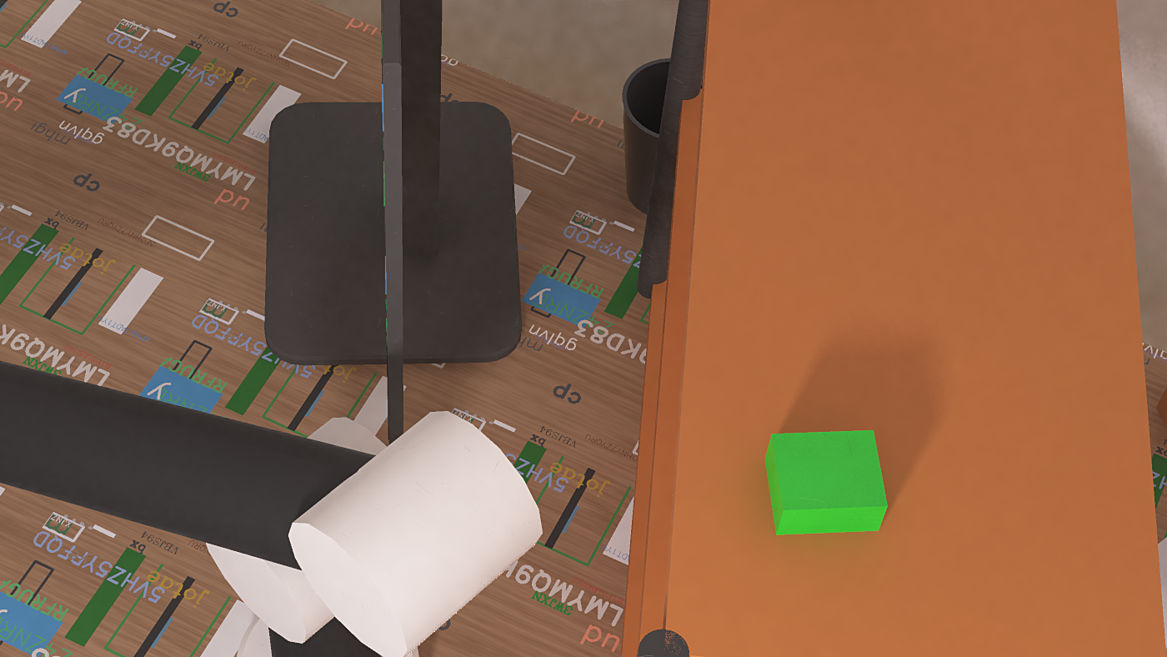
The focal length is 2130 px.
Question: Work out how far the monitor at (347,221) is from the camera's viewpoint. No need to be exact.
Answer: 5 feet

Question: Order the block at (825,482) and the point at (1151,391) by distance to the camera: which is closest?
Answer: the block at (825,482)

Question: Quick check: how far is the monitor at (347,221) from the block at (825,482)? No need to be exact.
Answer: 2 feet

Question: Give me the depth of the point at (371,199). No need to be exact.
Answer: 5 feet

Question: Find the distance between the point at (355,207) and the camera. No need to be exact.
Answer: 5 feet

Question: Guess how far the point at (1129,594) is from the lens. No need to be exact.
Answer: 3 feet

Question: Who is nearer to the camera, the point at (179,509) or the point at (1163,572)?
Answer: the point at (179,509)

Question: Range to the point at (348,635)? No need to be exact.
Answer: 4 feet

